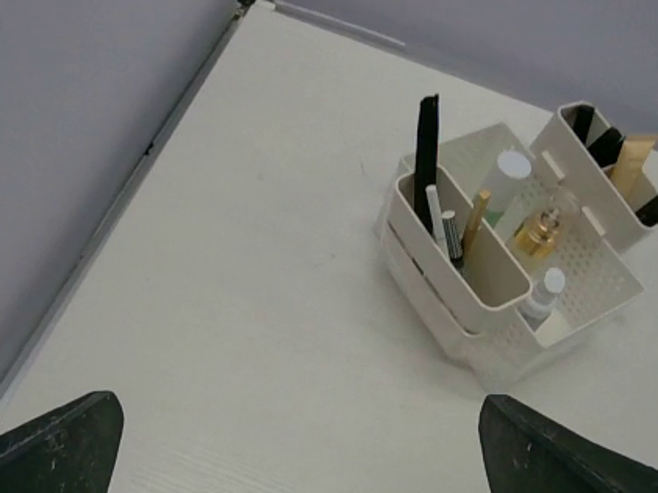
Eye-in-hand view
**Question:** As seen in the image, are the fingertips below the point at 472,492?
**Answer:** no

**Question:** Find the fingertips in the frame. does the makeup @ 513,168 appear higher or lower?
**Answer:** higher

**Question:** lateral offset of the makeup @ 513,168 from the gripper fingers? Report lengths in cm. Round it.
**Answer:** 16 centimeters to the right

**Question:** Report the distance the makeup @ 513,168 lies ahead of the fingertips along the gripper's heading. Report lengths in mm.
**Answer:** 339 millimeters

